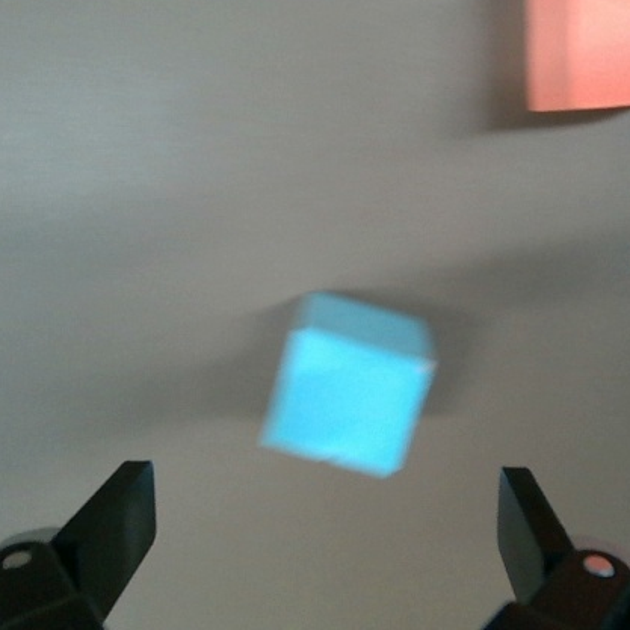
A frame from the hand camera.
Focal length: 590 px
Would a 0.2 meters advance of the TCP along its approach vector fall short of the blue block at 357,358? no
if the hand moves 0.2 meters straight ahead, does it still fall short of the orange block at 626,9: no
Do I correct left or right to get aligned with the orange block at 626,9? right
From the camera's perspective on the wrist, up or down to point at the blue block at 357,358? up
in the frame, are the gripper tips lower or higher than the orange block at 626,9 lower
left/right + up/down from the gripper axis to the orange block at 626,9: 0.112 meters right; 0.159 meters up
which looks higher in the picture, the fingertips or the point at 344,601 the fingertips
